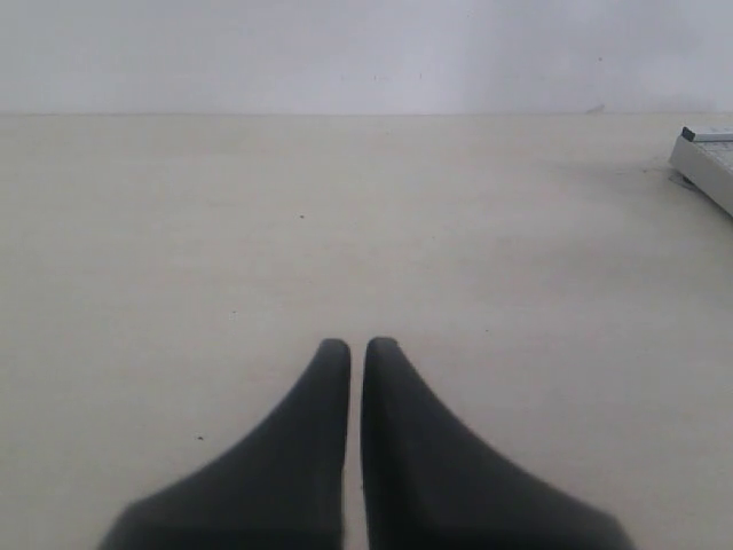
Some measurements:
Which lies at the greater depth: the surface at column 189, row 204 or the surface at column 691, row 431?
Depth comparison of the surface at column 189, row 204 and the surface at column 691, row 431: the farther is the surface at column 189, row 204.

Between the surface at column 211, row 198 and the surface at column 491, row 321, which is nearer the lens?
For the surface at column 491, row 321 versus the surface at column 211, row 198, closer to the camera is the surface at column 491, row 321.

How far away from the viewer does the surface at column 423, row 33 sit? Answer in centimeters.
The distance from the camera to the surface at column 423, row 33 is 63.9 centimetres.

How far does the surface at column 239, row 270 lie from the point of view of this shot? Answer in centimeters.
In camera coordinates, the surface at column 239, row 270 has a depth of 42.6 centimetres.

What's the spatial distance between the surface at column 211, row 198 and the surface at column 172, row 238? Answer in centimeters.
Measured in 3D, the distance from the surface at column 211, row 198 to the surface at column 172, row 238 is 6.8 centimetres.

